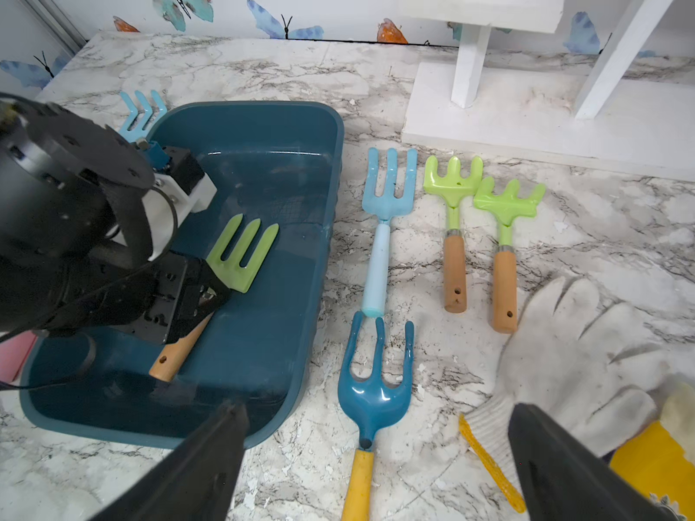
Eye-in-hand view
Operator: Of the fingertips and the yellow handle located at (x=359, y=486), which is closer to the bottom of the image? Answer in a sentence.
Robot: The yellow handle located at (x=359, y=486) is closer to the bottom edge than the fingertips.
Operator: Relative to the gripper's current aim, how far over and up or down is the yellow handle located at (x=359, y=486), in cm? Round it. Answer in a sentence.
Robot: For the TCP to aim directly at the yellow handle located at (x=359, y=486), the required in-plane correction is 1 centimeter to the left and 18 centimeters down.
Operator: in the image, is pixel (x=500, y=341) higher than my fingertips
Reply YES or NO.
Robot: YES.
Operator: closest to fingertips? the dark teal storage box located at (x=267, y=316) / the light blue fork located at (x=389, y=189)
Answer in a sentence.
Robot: Relative to the fingertips, the closer of the dark teal storage box located at (x=267, y=316) and the light blue fork located at (x=389, y=189) is the dark teal storage box.
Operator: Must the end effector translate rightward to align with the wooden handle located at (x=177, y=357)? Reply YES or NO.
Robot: NO
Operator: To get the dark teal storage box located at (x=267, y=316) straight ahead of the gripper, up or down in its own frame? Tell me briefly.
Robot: Go down.
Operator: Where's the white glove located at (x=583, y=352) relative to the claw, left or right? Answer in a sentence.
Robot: The white glove located at (x=583, y=352) is positioned to the gripper's right.
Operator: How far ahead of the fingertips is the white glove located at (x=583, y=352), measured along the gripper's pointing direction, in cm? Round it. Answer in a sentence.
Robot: Depth-wise, along the approach, the white glove located at (x=583, y=352) lies in front of the fingers by 15 centimeters.
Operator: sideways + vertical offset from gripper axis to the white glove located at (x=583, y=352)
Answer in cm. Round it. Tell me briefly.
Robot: Move the gripper 20 centimeters right and 11 centimeters down.
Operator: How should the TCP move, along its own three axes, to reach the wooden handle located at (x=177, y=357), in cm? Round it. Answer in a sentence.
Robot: It's 19 centimeters left, 13 centimeters down and 16 centimeters forward in the gripper's frame.
